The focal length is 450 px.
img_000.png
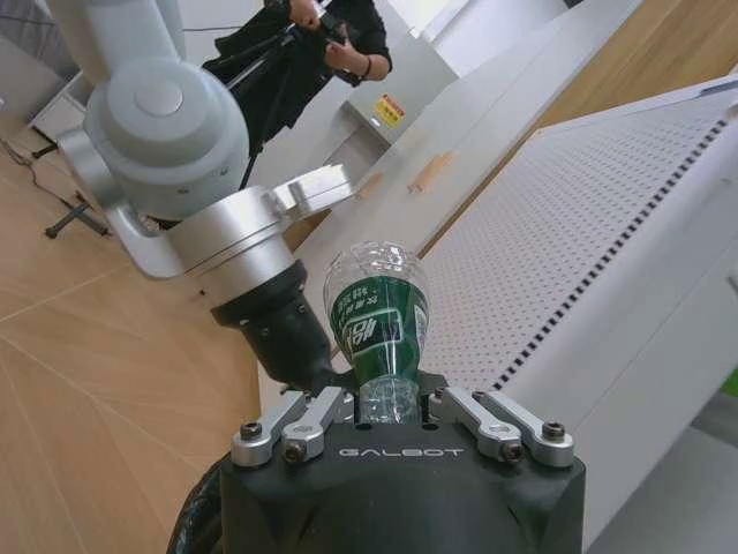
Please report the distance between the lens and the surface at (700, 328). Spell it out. Fifty-three centimetres
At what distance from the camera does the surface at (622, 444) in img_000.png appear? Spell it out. Fifty-three centimetres
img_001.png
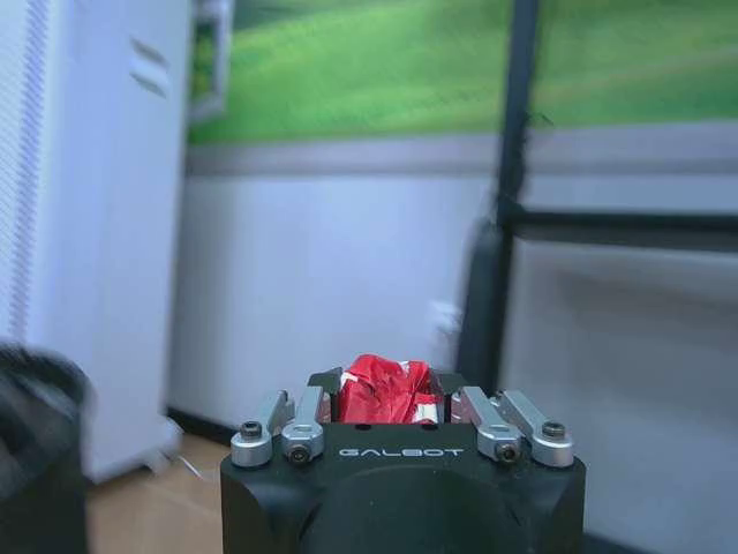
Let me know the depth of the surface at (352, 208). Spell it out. Ninety-nine centimetres
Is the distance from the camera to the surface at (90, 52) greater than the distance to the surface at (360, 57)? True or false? False
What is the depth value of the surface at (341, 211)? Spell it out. One hundred centimetres
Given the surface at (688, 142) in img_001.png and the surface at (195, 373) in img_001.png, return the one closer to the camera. The surface at (688, 142) in img_001.png
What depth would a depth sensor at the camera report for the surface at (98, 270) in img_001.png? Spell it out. Eighty centimetres
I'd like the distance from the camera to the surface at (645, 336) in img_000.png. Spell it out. Fifty-three centimetres
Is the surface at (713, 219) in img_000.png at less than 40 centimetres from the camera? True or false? False
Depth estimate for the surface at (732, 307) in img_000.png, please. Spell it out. Fifty-four centimetres
